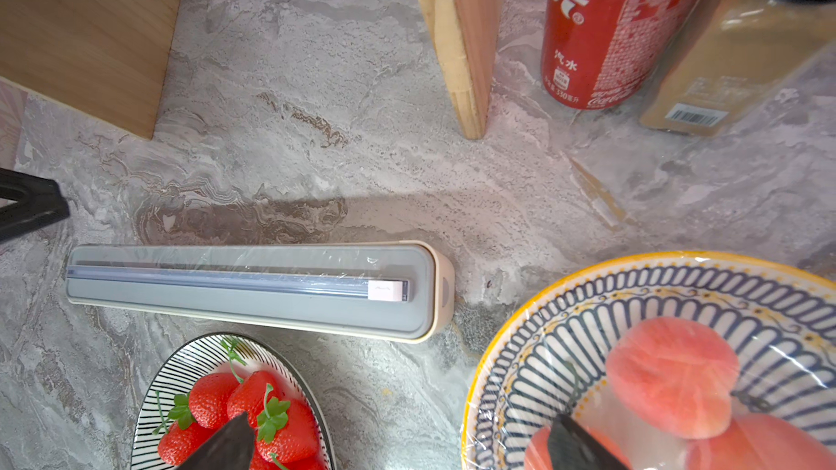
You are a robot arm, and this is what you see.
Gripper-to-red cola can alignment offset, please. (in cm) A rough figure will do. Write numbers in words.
right by ten centimetres / up by eleven centimetres

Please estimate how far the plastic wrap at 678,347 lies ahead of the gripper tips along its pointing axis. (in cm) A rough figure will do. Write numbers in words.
four centimetres

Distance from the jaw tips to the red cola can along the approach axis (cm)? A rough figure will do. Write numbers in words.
eleven centimetres

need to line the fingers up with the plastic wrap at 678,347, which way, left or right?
right

